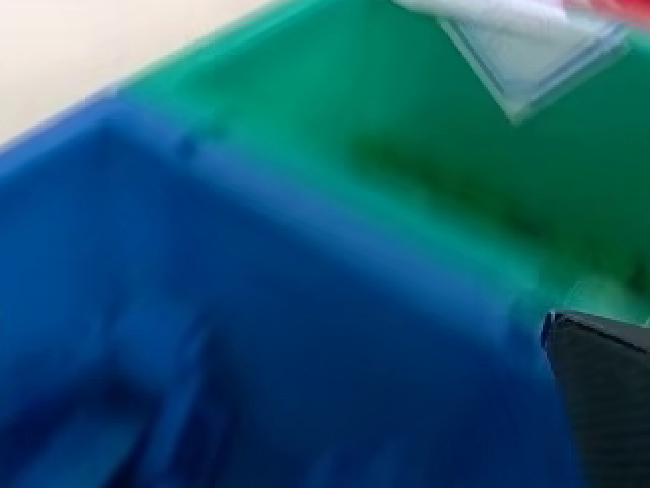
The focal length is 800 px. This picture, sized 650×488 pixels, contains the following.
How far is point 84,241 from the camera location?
19.7 centimetres

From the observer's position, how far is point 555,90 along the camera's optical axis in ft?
0.831

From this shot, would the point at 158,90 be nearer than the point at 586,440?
No

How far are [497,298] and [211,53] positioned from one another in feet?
0.365

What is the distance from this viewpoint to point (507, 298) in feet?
0.488

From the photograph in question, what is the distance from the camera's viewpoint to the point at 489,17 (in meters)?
0.250

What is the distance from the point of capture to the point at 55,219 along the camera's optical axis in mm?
189

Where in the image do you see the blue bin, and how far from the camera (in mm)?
[175, 464], 185 mm

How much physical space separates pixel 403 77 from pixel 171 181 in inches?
4.77

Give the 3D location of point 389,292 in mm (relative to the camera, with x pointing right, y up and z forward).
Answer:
(12, -10, 158)

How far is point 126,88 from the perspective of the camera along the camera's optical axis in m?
0.199

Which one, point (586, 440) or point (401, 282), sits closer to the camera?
point (586, 440)

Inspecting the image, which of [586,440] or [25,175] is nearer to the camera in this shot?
[586,440]

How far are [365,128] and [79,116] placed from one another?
12.4 cm

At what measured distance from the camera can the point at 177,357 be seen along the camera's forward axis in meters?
0.198

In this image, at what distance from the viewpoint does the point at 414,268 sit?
6.13 inches

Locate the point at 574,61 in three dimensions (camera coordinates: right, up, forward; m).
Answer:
(0.071, 0.053, 0.245)

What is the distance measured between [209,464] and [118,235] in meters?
0.063
